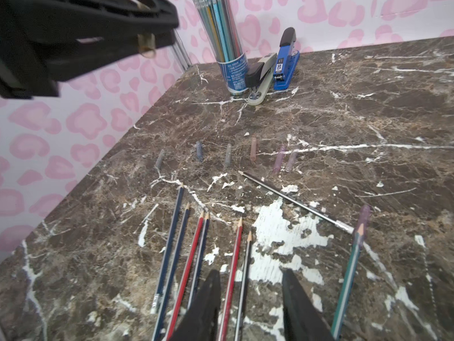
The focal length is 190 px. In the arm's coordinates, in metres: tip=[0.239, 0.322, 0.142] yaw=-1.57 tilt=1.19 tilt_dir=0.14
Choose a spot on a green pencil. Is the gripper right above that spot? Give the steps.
Green pencil: at (351, 266)
Spot straight below the gripper: (290, 313)
Error right in the picture ≈ 0.067 m
Error up in the picture ≈ 0.035 m
Picture right, in the arm's axes = (cos(yaw), sin(yaw)) = (cos(-1.57), sin(-1.57)) = (0.001, -1.000)
Picture up, in the arm's axes = (-sin(yaw), cos(yaw)) = (1.000, 0.001)
Move = error right × picture right + error up × picture up = 0.067 × (0.001, -1.000) + 0.035 × (1.000, 0.001) = (0.035, -0.067) m
New position = tip + move = (0.239, 0.322) + (0.035, -0.067) = (0.274, 0.255) m
Length of the move = √(0.035² + (-0.067)²) = 0.076 m
Lined up (within 0.02 m)? 0.076 ≥ 0.02, so no
